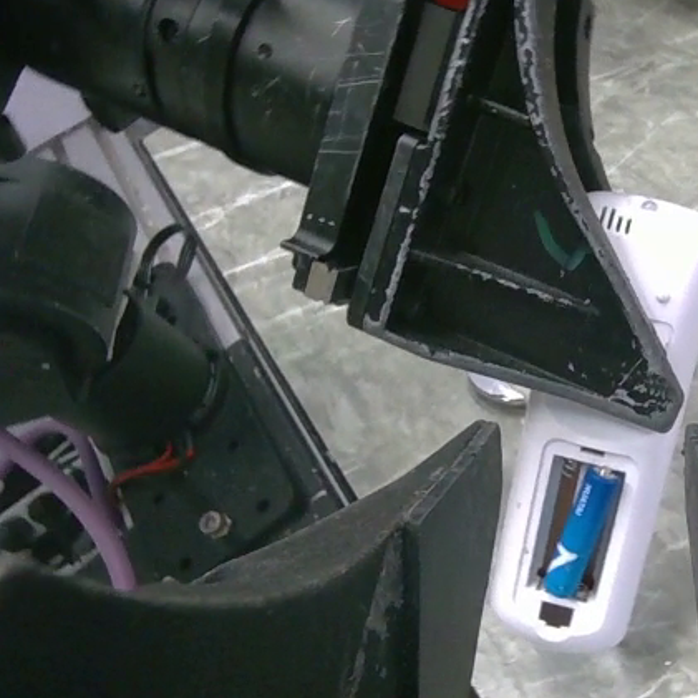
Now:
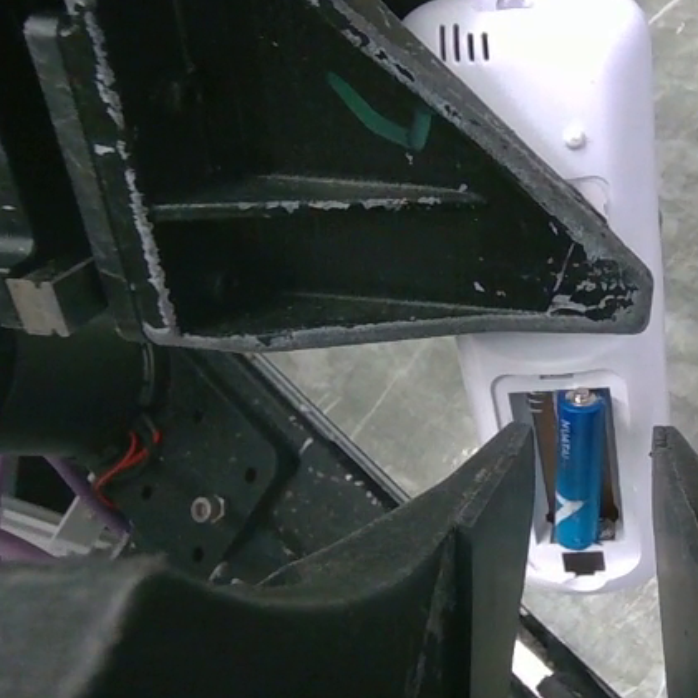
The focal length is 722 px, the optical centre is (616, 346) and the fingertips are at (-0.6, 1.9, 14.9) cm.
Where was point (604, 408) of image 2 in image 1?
[618, 486]
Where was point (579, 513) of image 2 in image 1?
[572, 564]
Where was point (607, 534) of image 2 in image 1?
[582, 596]
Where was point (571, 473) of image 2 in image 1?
[578, 527]
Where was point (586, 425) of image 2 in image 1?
[602, 492]
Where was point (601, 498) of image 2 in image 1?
[589, 561]
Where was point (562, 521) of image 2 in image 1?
[555, 568]
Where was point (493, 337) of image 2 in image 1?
[564, 405]
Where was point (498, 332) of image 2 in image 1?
[571, 401]
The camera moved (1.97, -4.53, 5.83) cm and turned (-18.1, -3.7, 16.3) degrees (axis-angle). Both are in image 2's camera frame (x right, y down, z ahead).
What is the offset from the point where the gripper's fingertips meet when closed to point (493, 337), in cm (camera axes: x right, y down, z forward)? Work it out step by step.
Match in image 1: (564, 405)
Lens distortion: small
With the camera's turn undone = (564, 405) rotated by (18.1, 3.7, -16.3) degrees = (596, 183)
Parallax in y = 183 - 337 = -154 px
Pixels from centre = 183 - 346 = -163 px
Depth = (focal length * move down - pixels from centre * move ahead) / parallax = (722 * (-4.53) - (-163) * 5.83) / (-154) = (-3270.66 - (-950.29)) / (-154) = -2320.37 / (-154) = 15.1 cm
Right of the camera = (x - centre x) * depth / focal length = (493 - 616) * 15.1 / 722 = -2.6 cm
Down from the camera = (y - centre y) * depth / focal length = (337 - 346) * 15.1 / 722 = -0.2 cm
From the fingertips = (right, down, depth) - fingertips = (-2.6, -0.2, 15.1) - (-0.6, 1.9, 14.9) = (-2.0, -2.1, 0.2) cm
Between the fingers? no
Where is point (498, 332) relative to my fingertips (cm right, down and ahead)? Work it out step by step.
Match in image 1: (571, 401)
Lens distortion: small
With the camera's turn undone = (571, 401) rotated by (18.1, 3.7, -16.3) degrees = (602, 177)
Parallax in y = 177 - 332 = -155 px
Pixels from centre = 177 - 346 = -169 px
Depth = (focal length * move down - pixels from centre * move ahead) / parallax = (722 * (-4.53) - (-169) * 5.83) / (-155) = (-3270.66 - (-985.27)) / (-155) = -2285.39 / (-155) = 14.7 cm
Right of the camera = (x - centre x) * depth / focal length = (498 - 616) * 14.7 / 722 = -2.4 cm
Down from the camera = (y - centre y) * depth / focal length = (332 - 346) * 14.7 / 722 = -0.3 cm
From the fingertips = (right, down, depth) - fingertips = (-2.4, -0.3, 14.7) - (-0.6, 1.9, 14.9) = (-1.8, -2.2, -0.2) cm
Between the fingers? maybe
